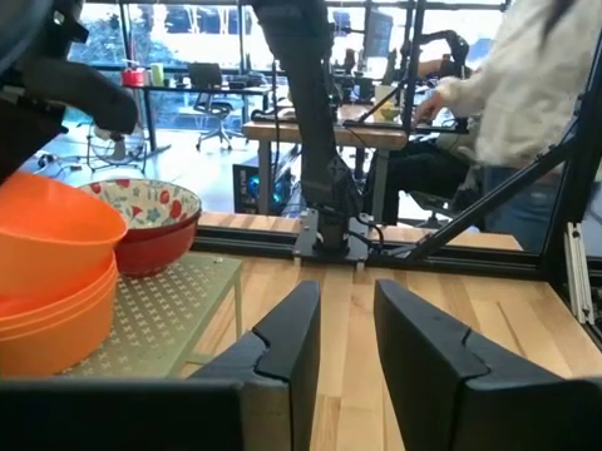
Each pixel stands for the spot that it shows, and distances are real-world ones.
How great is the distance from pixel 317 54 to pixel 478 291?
425mm

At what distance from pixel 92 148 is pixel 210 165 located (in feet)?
4.11

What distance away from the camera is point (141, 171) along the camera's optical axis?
3.66 meters

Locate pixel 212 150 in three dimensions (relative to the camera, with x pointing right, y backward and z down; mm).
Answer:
(-882, -4098, -745)

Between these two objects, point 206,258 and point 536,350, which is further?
point 536,350

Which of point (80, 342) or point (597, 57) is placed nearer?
point (80, 342)

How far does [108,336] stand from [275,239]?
0.46 m

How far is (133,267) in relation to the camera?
35.5 cm

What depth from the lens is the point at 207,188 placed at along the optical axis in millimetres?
3243

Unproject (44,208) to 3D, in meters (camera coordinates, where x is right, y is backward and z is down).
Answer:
(-0.199, -0.319, -0.013)

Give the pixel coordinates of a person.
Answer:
(561,88)

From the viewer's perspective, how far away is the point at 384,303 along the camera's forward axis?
0.09 metres

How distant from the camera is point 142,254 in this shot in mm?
345

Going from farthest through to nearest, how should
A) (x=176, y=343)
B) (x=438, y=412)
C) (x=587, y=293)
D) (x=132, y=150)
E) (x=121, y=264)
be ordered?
(x=132, y=150) → (x=587, y=293) → (x=121, y=264) → (x=176, y=343) → (x=438, y=412)

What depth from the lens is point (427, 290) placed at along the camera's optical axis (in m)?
0.63

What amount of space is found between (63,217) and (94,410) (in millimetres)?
334

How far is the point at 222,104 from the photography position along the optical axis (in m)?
4.02

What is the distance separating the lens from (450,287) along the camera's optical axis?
63.7cm
